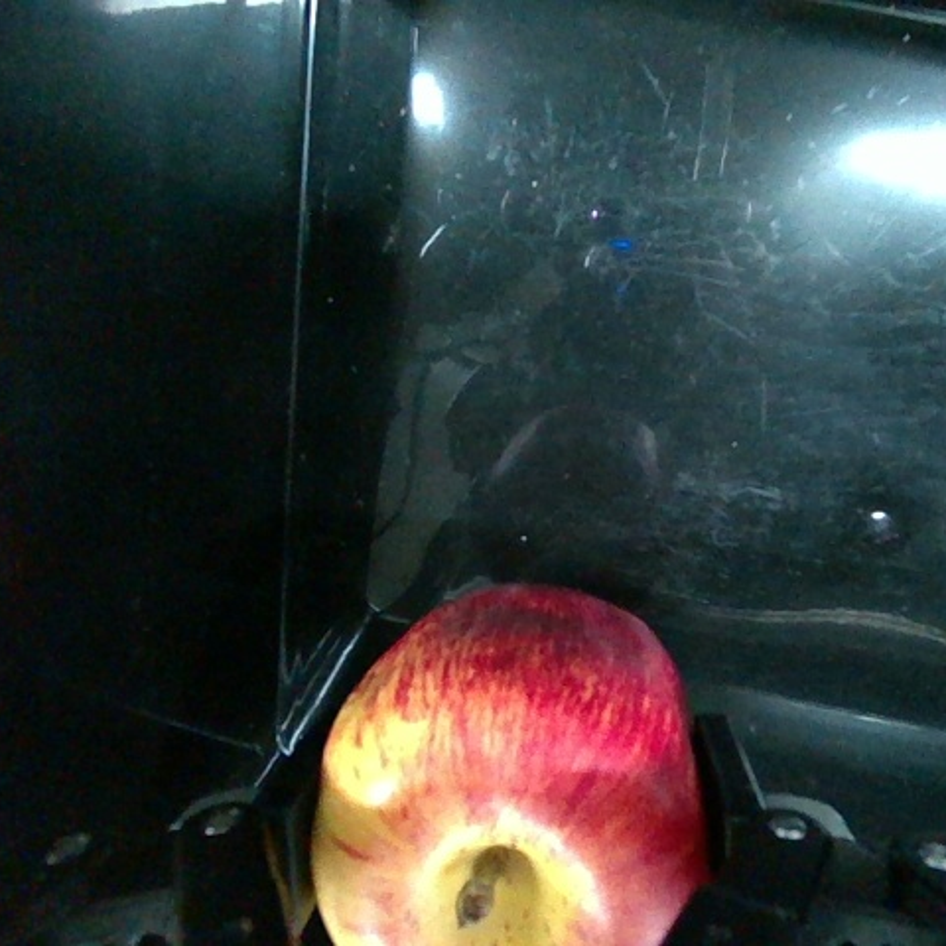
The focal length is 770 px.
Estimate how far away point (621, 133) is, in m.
0.164
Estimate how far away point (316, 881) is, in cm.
12.0
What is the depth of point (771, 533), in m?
0.192
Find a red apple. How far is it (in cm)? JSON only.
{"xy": [507, 759], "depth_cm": 11.2}
